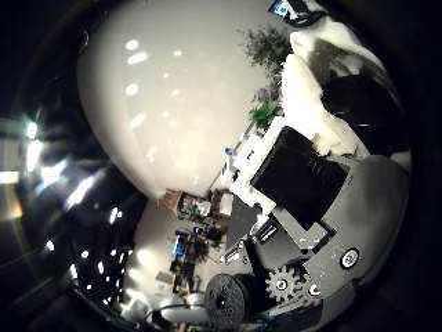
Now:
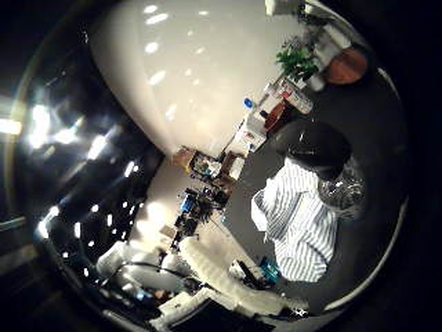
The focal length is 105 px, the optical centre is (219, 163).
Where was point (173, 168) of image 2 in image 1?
[160, 212]
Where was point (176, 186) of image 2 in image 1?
[165, 230]
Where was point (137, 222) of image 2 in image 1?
[129, 270]
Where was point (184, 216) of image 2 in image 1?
[179, 260]
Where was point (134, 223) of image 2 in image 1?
[126, 271]
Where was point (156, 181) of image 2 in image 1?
[142, 227]
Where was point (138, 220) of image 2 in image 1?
[130, 268]
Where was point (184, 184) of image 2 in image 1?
[173, 227]
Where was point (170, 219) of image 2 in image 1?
[164, 264]
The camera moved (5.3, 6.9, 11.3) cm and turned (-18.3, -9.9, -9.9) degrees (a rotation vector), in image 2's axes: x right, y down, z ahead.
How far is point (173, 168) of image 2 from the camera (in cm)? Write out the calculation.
Same point in image 1: (160, 212)
Lens distortion: too large to triangulate
Depth by eye ~ 649.0 cm
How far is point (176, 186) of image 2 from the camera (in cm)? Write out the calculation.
Same point in image 1: (165, 230)
Lens distortion: too large to triangulate
Depth by eye ~ 616.8 cm
